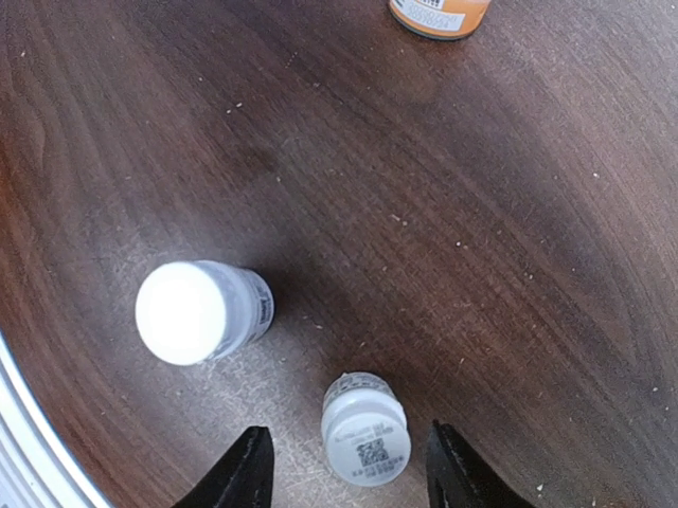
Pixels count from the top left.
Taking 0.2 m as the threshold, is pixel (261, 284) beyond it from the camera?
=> No.
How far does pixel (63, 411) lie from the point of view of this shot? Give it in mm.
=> 139 mm.
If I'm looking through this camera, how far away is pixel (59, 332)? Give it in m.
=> 0.144 m.
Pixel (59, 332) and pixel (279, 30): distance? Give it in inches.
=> 7.7 in.
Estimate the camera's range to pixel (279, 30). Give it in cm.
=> 16.2 cm.
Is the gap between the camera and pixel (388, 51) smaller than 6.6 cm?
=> No.
